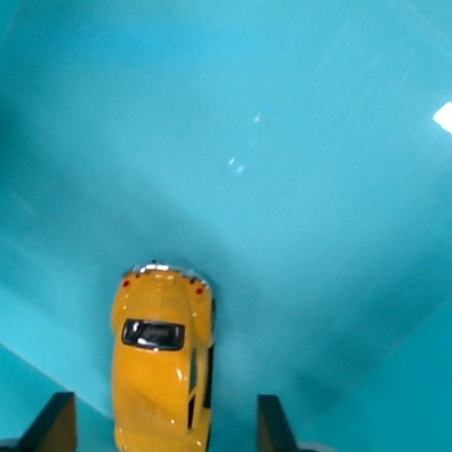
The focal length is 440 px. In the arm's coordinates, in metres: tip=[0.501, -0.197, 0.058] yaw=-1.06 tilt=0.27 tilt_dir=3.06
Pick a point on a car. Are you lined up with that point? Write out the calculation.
Car: at (162, 368)
Where the gripper would land: (183, 366)
Gap right in the image ≈ -0.009 m
Gap up in the image ≈ -0.001 m
Image right, in the arm's axes = (cos(yaw), sin(yaw)) = (cos(-1.06), sin(-1.06)) = (0.489, -0.872)
Image up, in the arm's axes = (-sin(yaw), cos(yaw)) = (0.872, 0.489)
Move = gap right × image right + gap up × image up = -0.009 × (0.489, -0.872) + (-0.001) × (0.872, 0.489) = (-0.005, 0.007) m
New position = tip + move = (0.501, -0.197) + (-0.005, 0.007) = (0.496, -0.190) m
Length of the move = √((-0.005)² + 0.007²) = 0.009 m
Lined up (within 0.02 m)? 0.009 < 0.02, so yes
